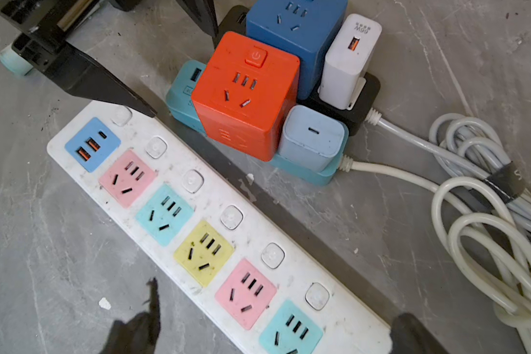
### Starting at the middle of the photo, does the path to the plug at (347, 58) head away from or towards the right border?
towards

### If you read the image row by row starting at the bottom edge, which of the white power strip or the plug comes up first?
the white power strip

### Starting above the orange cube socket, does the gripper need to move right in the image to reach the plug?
yes

